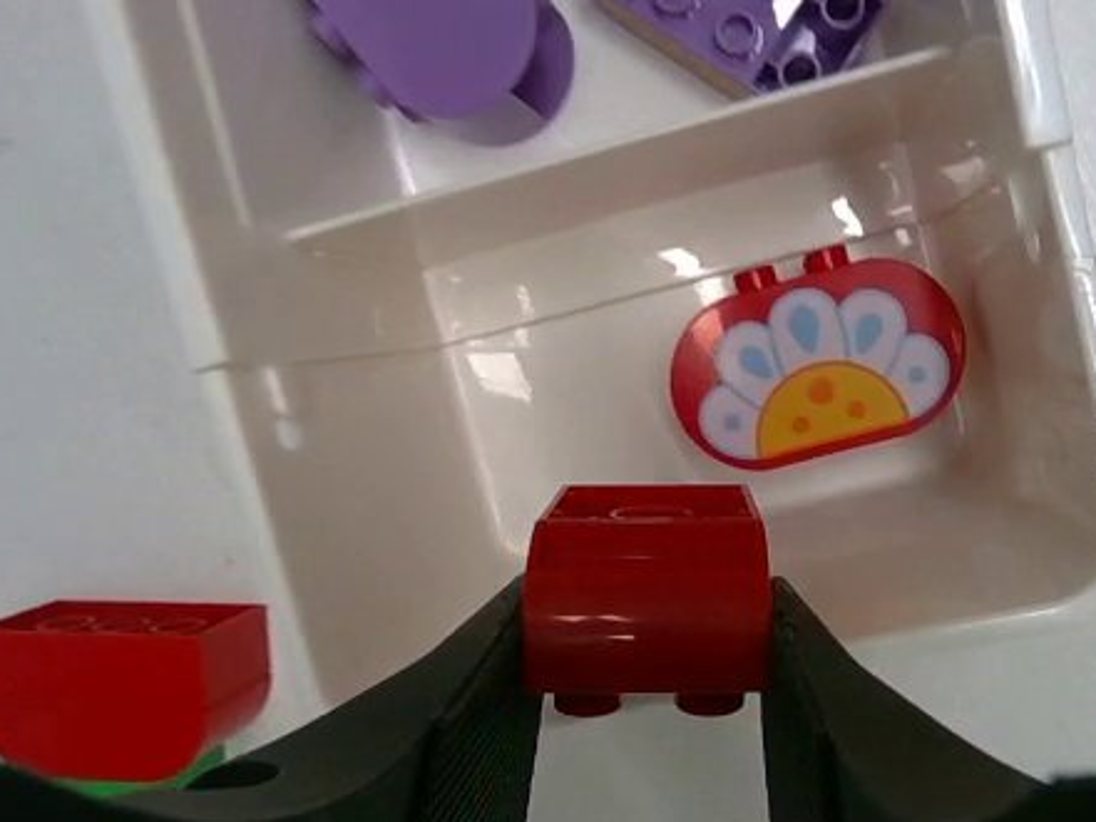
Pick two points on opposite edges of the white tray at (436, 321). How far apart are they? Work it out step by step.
Real size ≈ 14.4 cm
Edges: (174, 292), (1084, 227)
Size in pixels = sqrt((1084 - 174)^2 + (292 - 227)^2) = 912 px
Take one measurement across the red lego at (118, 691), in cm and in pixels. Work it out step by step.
Real size ≈ 4.5 cm
Edges: (118, 604), (118, 778)
Size in pixels = 778 - 604 = 174 px
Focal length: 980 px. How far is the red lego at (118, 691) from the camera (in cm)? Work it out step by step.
Distance = focal length * real size / size in pixels = 980 * 4.5 / 174 = 25.3 cm
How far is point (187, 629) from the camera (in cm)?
24.5
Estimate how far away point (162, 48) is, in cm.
16.2
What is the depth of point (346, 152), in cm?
22.0
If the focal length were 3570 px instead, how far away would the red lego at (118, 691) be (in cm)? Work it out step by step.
Distance = focal length * real size / size in pixels = 3570 * 4.5 / 174 = 92.3 cm
